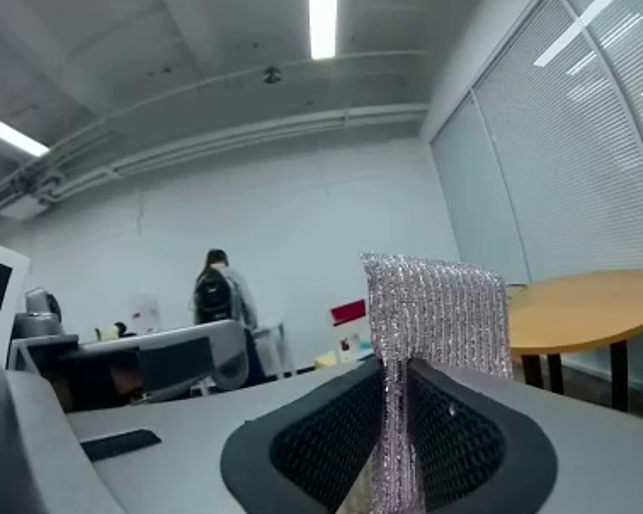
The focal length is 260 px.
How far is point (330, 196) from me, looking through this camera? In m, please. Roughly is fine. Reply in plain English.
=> The distance between the camera and point (330, 196) comes out to 3.1 m.
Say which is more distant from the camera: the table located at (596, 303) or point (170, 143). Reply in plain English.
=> Of the table located at (596, 303) and point (170, 143), the more remote from the camera is point (170, 143).
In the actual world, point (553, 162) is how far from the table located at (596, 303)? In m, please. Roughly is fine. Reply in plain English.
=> Going straight from point (553, 162) to the table located at (596, 303) covers 1.0 m.
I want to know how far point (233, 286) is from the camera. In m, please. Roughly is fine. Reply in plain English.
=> Point (233, 286) is at a depth of 2.0 m.
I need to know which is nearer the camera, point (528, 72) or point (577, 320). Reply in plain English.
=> Between point (528, 72) and point (577, 320), the one that comes first in depth is point (577, 320).
